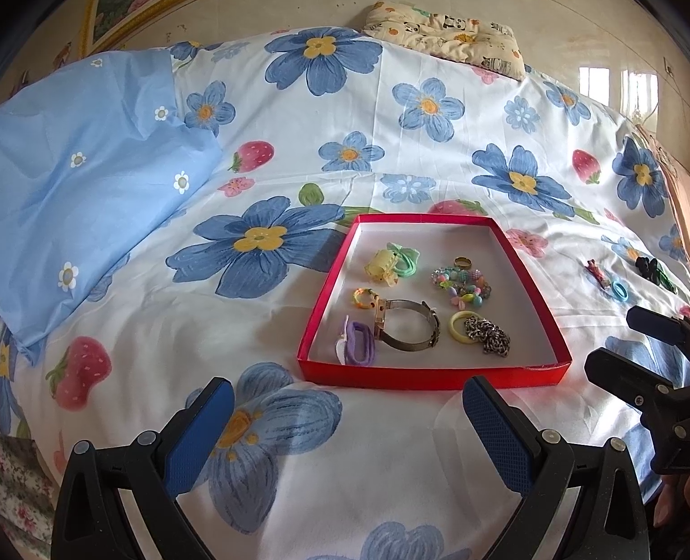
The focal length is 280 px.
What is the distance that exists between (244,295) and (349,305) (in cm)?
11.8

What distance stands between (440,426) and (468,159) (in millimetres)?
636

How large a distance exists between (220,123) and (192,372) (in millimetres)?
661

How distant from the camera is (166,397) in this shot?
0.626ft

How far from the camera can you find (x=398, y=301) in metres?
0.26

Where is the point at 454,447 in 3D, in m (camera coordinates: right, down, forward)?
(0.063, 0.096, 0.131)

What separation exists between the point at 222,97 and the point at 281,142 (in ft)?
0.73

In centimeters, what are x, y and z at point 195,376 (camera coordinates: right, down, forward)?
(-13.1, 8.2, 20.7)

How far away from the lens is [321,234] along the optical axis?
39.9 cm

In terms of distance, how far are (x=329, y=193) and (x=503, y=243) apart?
0.33 meters

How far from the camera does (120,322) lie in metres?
0.26

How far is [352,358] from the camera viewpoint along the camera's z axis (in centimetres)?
21.0

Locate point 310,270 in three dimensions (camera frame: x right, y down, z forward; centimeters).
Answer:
(-4.0, -1.2, 33.1)

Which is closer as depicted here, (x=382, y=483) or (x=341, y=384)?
(x=382, y=483)

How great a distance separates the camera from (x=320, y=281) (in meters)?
0.31

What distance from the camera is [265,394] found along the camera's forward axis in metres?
0.18

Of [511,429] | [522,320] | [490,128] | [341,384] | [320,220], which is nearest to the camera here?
[511,429]

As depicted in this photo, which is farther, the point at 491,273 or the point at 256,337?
the point at 491,273

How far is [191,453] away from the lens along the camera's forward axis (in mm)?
63

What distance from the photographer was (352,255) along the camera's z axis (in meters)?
0.37

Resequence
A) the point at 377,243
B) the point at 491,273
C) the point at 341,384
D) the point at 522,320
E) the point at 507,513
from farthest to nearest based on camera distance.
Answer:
the point at 377,243
the point at 491,273
the point at 522,320
the point at 341,384
the point at 507,513

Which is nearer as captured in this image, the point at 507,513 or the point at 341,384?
the point at 507,513

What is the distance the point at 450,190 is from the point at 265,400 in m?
0.52
